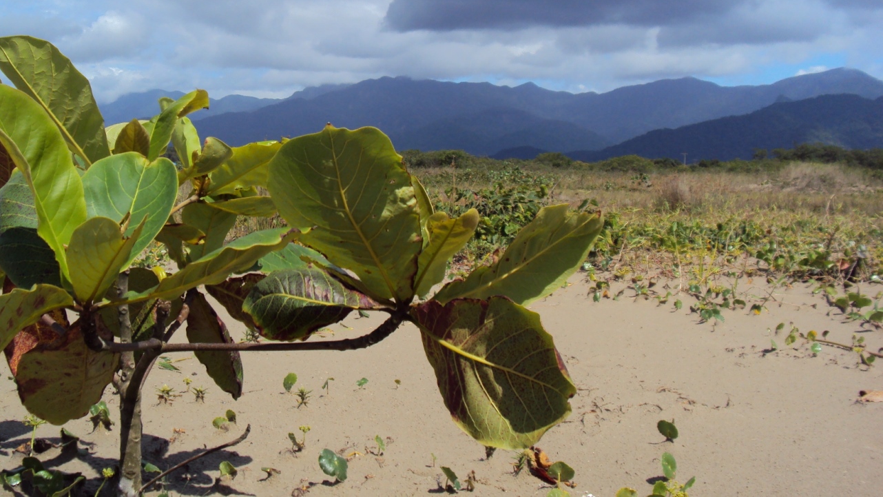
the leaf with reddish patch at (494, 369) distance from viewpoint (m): 0.780
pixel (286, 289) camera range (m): 0.870
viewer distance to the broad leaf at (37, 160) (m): 0.764
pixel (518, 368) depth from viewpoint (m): 0.759
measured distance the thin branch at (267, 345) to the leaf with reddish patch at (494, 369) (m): 0.296
